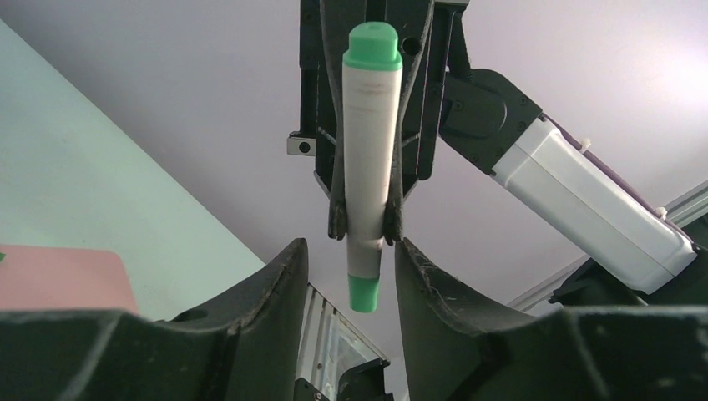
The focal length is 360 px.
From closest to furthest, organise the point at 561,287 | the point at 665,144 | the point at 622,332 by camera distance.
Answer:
the point at 622,332
the point at 561,287
the point at 665,144

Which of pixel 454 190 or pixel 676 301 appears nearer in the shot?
pixel 676 301

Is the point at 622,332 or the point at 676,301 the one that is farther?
the point at 676,301

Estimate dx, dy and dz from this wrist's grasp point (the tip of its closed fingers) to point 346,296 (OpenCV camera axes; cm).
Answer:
(-1.7, 17.0, 55.8)

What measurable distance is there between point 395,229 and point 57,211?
41.3 centimetres

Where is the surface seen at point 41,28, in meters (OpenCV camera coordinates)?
(-0.464, -0.255, 0.526)

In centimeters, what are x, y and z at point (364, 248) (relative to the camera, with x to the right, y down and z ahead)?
(0.3, 1.6, 12.2)

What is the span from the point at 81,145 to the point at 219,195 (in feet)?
0.71

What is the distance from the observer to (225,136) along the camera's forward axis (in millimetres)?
590

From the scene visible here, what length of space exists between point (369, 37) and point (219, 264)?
0.50 meters

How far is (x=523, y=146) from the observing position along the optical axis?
0.25 m

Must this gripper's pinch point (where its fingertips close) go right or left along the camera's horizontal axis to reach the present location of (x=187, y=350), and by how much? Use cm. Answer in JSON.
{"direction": "left", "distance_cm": 2.0}

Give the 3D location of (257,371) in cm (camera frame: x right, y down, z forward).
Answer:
(-1.8, 3.1, 6.6)

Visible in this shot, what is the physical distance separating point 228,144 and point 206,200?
11.1 cm

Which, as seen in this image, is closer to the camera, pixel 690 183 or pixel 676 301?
pixel 676 301

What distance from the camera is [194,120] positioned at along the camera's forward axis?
580 millimetres

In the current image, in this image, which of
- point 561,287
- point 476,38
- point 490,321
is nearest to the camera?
point 490,321

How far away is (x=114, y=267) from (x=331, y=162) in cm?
33.0

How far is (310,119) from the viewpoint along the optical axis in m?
0.20

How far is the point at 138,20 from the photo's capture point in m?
0.53

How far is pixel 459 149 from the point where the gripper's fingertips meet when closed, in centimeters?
13.9

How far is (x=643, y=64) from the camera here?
532 mm

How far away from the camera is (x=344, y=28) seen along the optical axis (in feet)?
0.48

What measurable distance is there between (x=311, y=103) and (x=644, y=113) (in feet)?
2.00

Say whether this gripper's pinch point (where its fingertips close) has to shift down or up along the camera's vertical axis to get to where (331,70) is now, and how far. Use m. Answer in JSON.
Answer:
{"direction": "up", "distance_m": 0.070}

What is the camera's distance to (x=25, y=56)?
1.551 feet

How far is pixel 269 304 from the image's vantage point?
8.0 cm
